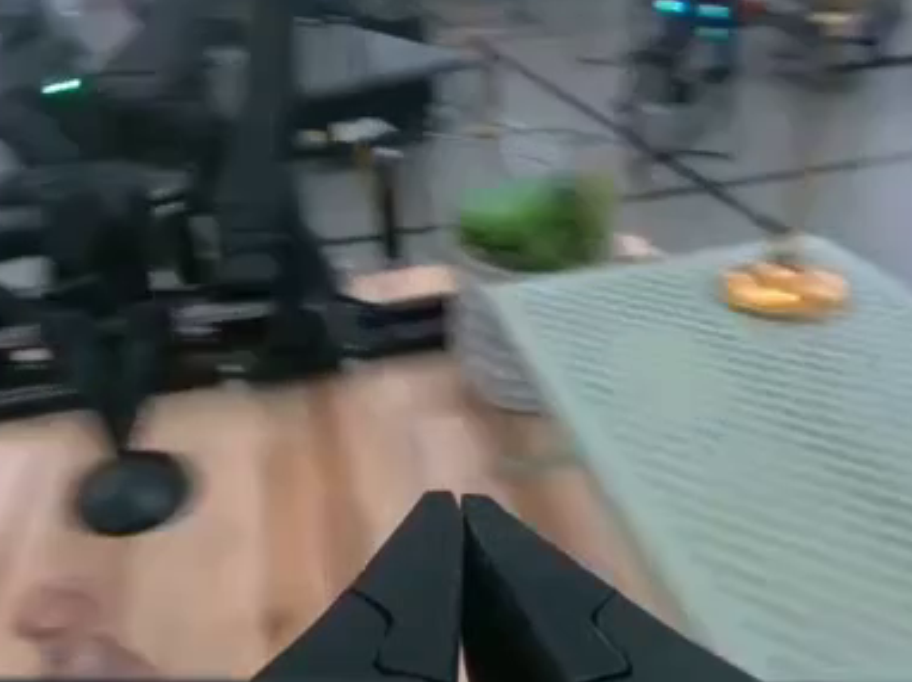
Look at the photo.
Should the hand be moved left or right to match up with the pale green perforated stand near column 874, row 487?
right
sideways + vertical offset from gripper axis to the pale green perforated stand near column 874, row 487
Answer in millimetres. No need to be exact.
187 mm right and 90 mm down
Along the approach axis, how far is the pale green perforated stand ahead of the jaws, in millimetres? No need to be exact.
183 mm
